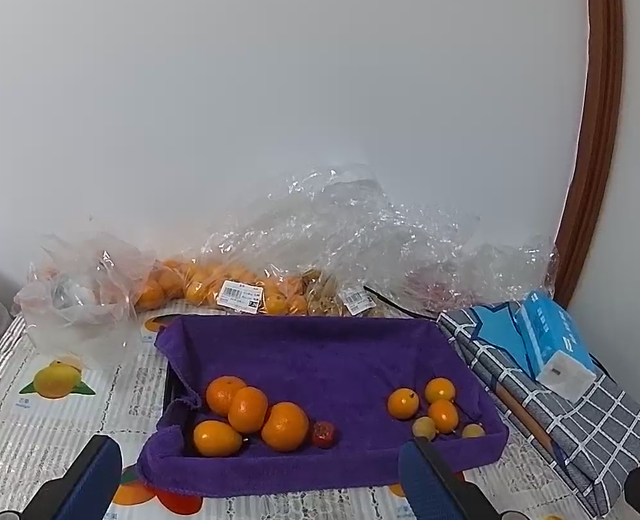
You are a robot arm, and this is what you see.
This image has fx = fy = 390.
The camera depth at the plain white wall seen at (267, 114) is 54.1 cm.
The distance from the camera to point (548, 156) is 65.5 cm.
The actual distance between point (283, 219) and the plain white wall seen at (267, 114) is close to 15.9 cm.
